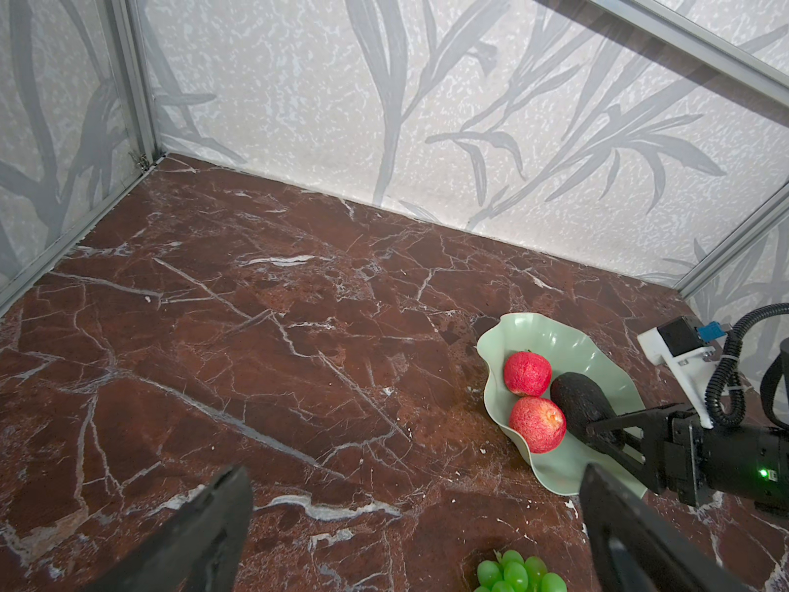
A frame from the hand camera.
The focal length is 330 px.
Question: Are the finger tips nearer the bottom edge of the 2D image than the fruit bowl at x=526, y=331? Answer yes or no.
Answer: Yes.

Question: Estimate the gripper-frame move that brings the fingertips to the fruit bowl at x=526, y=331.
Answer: 6.2 inches right, 6.3 inches down, 12.7 inches forward.

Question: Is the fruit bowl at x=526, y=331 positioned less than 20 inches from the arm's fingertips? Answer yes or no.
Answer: Yes.

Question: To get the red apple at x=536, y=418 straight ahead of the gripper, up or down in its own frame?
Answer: Down.

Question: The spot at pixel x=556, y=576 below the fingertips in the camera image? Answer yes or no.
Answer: Yes.

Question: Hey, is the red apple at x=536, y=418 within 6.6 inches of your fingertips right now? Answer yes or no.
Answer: No.

